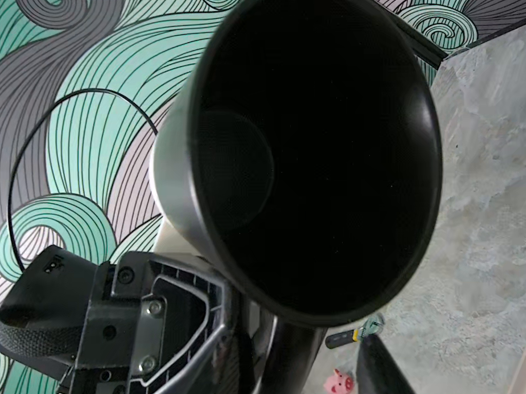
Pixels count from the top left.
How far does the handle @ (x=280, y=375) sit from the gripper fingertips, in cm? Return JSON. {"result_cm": 1.1}
